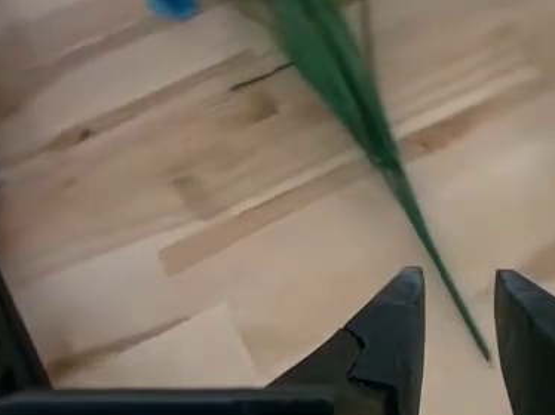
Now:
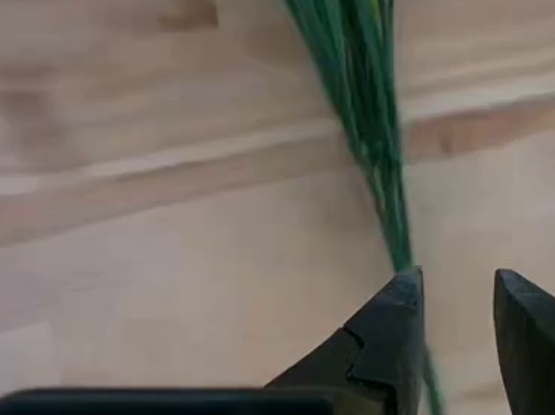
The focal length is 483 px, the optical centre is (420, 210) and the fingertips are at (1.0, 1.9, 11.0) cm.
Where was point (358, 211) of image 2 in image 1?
[384, 198]
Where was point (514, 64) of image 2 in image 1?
[457, 87]
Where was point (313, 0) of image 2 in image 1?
[329, 85]
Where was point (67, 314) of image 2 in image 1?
[236, 298]
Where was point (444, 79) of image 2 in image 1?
[417, 107]
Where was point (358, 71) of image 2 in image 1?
[364, 116]
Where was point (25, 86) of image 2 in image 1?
[183, 174]
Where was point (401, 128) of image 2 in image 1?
[396, 142]
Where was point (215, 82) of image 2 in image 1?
[284, 144]
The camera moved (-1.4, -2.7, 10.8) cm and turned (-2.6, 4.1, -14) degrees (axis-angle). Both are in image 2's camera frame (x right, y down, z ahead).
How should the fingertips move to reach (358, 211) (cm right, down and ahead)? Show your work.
Same point in image 1: (384, 198)
Lens distortion: small
Corrected for the turn = (384, 198) rotated by (2.6, -4.1, 14) degrees = (356, 163)
Parallax in y = 163 − 211 = -48 px
Pixels from centre = 163 − 210 = -47 px
Depth = (focal length × move down − pixels from centre × move ahead) / parallax = (483 × (-2.7) − (-47) × 10.8) / (-48) = (-1304.1 − (-507.6)) / (-48) = -796.5 / (-48) = 16.6 cm
Right of the camera = (x − centre x) × depth / focal length = (358 − 420) × 16.6 / 483 = -2.1 cm
Down from the camera = (y − centre y) × depth / focal length = (211 − 210) × 16.6 / 483 = 0.0 cm
From the fingertips = (right, down, depth) − fingertips = (-2.1, 0.0, 16.6) − (1.0, 1.9, 11.0) = (-3.1, -1.9, 5.6) cm
Between the fingers? no
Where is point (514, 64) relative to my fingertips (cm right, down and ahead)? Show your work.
Same point in image 1: (457, 87)
Lens distortion: small
Corrected for the turn = (457, 87) rotated by (2.6, -4.1, 14) degrees = (454, 73)
Parallax in x = 454 − 514 = -60 px
Pixels from centre = 454 − 420 = 34 px
Depth = (focal length × move right − pixels from centre × move ahead) / parallax = (483 × (-1.4) − 34 × 10.8) / (-60) = (-676.2 − 367.2) / (-60) = -1043.4 / (-60) = 17.4 cm
Right of the camera = (x − centre x) × depth / focal length = (514 − 420) × 17.4 / 483 = 3.4 cm
Down from the camera = (y − centre y) × depth / focal length = (64 − 210) × 17.4 / 483 = -5.3 cm
From the fingertips = (right, down, depth) − fingertips = (3.4, -5.3, 17.4) − (1.0, 1.9, 11.0) = (2.4, -7.2, 6.4) cm
Between the fingers? no
